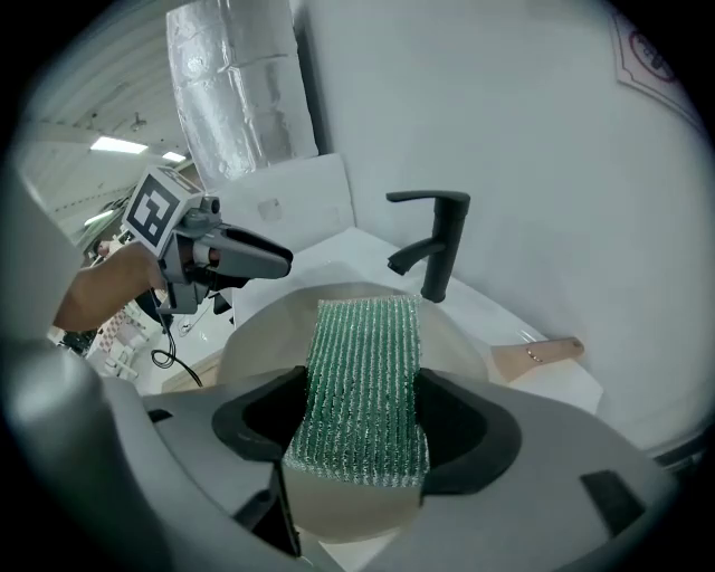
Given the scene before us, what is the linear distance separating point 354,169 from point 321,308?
484 millimetres

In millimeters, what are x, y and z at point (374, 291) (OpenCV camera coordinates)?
(26, 7, 292)

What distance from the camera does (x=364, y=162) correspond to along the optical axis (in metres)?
0.394

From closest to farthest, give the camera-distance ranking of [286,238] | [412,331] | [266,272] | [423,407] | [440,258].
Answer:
[423,407], [412,331], [266,272], [440,258], [286,238]

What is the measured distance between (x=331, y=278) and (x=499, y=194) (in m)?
0.354

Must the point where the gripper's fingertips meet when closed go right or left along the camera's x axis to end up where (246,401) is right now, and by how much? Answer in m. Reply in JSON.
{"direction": "left", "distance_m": 0.032}

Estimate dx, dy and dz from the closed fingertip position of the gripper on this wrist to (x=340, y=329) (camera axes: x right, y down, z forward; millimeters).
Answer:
(-6, -26, 1)

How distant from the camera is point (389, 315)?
0.354 ft

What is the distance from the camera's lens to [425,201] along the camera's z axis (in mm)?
312

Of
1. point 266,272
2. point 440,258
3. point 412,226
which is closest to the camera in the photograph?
point 266,272

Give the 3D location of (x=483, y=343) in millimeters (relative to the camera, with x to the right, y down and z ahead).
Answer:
(164, 76, 190)

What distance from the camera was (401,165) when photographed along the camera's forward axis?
0.312 metres

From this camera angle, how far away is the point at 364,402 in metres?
0.078

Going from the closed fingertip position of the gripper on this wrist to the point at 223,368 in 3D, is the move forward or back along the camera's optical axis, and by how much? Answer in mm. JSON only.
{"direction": "forward", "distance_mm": 53}

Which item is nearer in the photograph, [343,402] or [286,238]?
[343,402]

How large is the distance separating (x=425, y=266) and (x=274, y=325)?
1.007ft

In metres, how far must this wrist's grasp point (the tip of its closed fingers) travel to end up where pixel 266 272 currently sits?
0.134

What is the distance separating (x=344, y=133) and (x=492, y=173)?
41.9 cm

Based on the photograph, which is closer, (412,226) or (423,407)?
(423,407)

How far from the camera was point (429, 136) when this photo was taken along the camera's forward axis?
23.0 centimetres

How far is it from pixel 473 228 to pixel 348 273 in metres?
0.269

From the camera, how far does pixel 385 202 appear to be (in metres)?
0.409

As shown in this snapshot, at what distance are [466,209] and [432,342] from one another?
7.56 inches

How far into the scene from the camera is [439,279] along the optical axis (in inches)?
9.81

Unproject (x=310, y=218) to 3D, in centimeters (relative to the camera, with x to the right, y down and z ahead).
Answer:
(-15.1, -20.8, 47.9)

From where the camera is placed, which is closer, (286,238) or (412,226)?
(412,226)

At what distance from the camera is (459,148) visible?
0.202 metres
